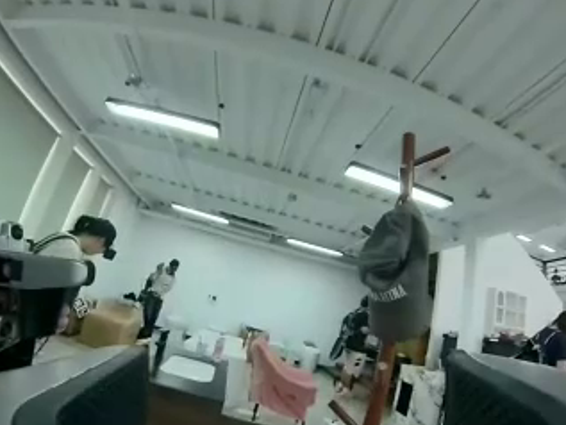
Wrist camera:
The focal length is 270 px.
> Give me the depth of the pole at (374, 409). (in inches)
17.9 in.
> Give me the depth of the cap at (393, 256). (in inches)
18.4 in.
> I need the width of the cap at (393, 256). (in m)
0.125 m.
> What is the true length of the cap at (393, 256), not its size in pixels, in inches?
10.0 in.
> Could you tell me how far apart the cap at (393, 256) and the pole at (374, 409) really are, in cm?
31.0 cm.
